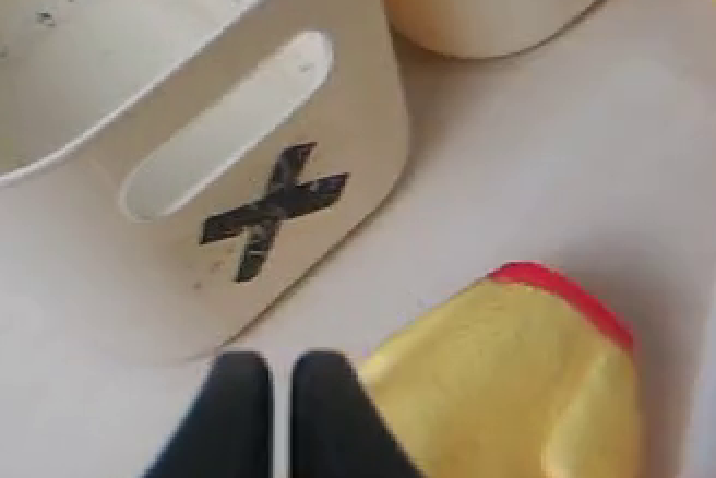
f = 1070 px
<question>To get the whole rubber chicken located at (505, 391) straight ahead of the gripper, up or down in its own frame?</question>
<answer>Down.</answer>
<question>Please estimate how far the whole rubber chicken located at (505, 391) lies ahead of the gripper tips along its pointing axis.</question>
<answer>158 mm.</answer>
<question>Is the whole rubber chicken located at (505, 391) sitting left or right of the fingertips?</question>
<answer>Right.</answer>
